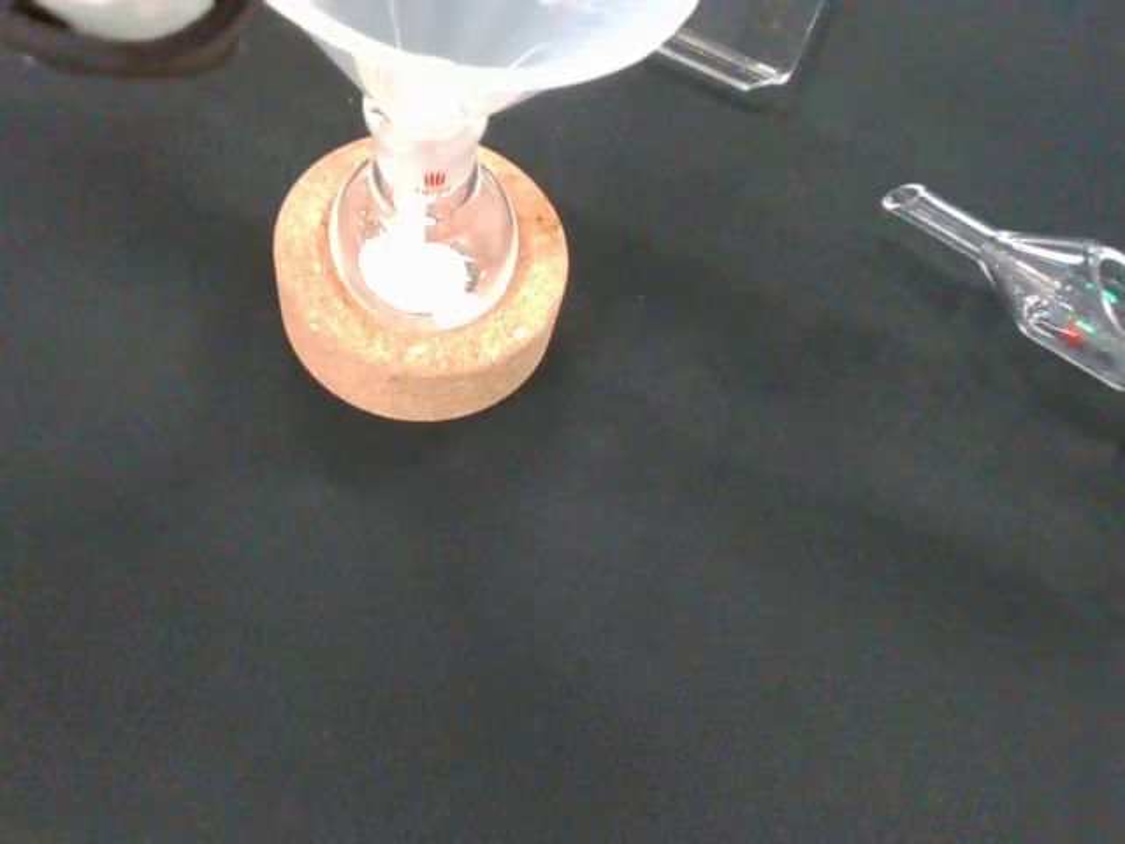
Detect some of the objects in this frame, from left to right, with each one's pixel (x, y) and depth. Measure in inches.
1. clear plastic tray: [744, 46]; 15.2 in
2. clear glass adapter: [1066, 294]; 13.5 in

